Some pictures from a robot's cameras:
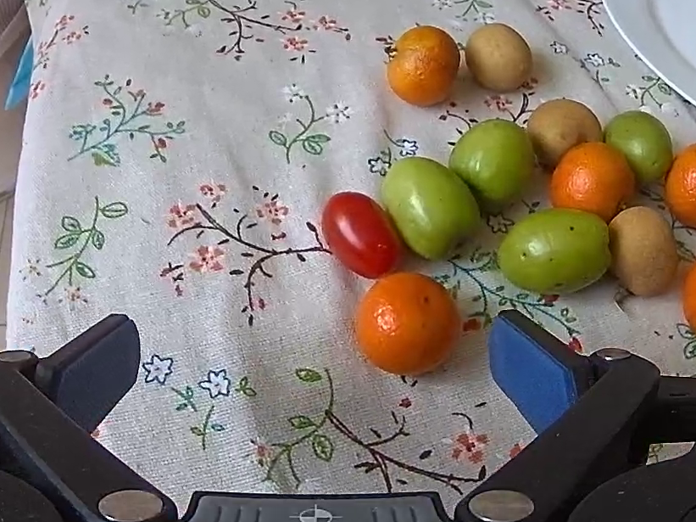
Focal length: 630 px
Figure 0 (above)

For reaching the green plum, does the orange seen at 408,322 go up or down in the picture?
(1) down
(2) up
(2)

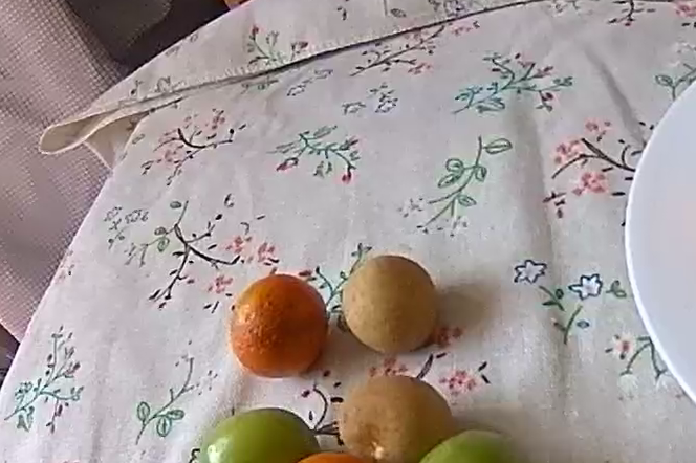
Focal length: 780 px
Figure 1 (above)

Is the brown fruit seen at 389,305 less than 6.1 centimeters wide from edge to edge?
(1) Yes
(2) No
(1)

